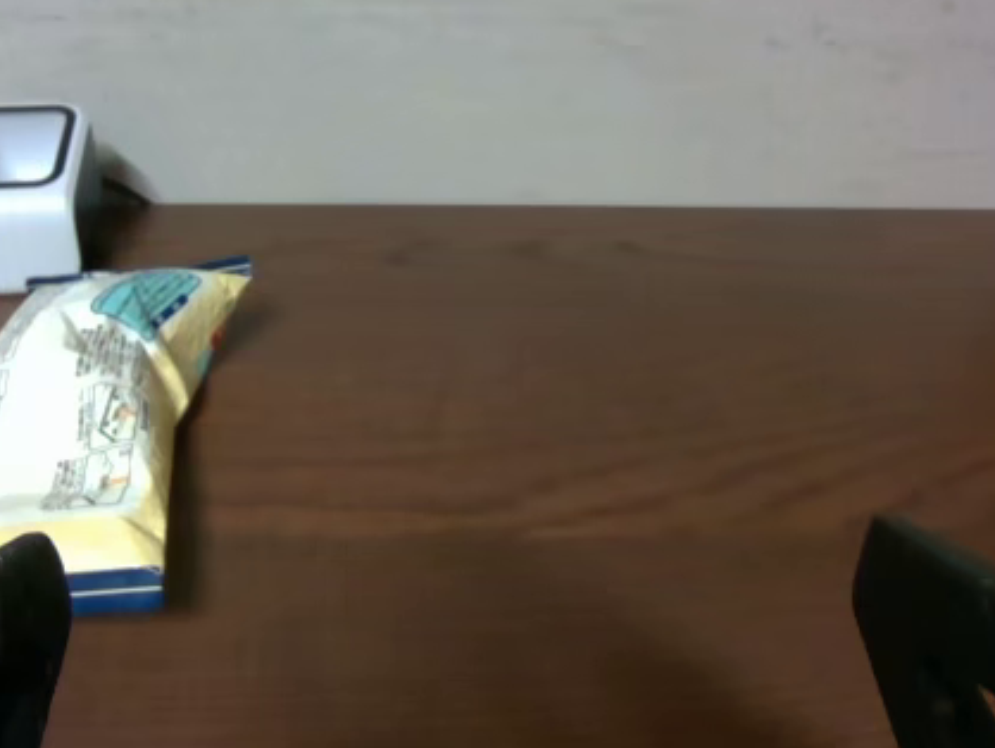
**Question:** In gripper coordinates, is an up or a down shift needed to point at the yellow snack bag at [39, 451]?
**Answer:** down

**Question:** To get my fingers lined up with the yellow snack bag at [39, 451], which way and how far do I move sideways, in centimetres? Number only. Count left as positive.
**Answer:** 16.2

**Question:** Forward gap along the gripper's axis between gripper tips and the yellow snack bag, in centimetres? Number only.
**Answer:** 18.1

